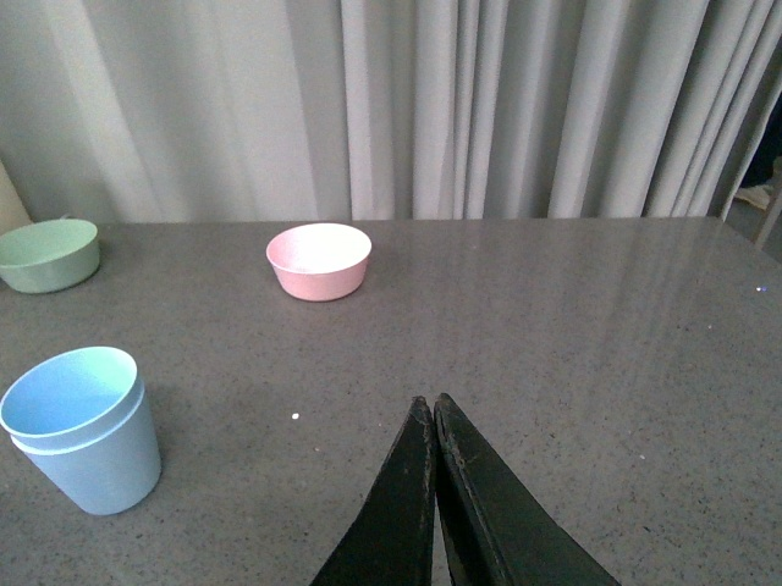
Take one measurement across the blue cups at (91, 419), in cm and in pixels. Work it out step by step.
True size ~ 11.2 cm
Endpoints: (37, 365), (156, 484)
Size in the image = sqrt((156 - 37)**2 + (484 - 365)**2) = 168 px
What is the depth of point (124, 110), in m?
0.629
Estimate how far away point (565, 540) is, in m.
0.062
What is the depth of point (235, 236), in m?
0.680
